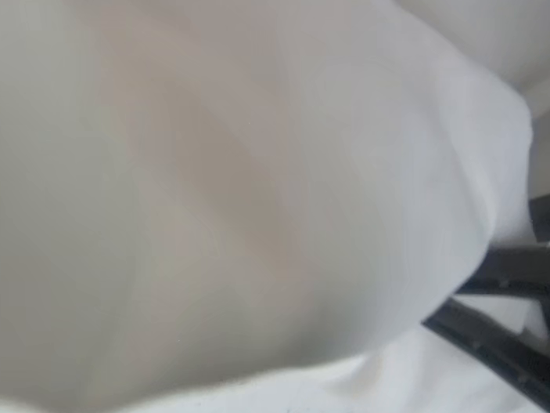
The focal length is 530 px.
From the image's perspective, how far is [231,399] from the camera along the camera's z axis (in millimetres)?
198

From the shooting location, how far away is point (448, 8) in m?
0.197

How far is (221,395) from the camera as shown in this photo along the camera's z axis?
19.4cm

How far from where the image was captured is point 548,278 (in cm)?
18.0

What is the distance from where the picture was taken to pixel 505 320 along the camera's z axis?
193mm

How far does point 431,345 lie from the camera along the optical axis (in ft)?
0.650

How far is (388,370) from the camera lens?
203 millimetres

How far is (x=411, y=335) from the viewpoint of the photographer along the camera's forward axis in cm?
19.5
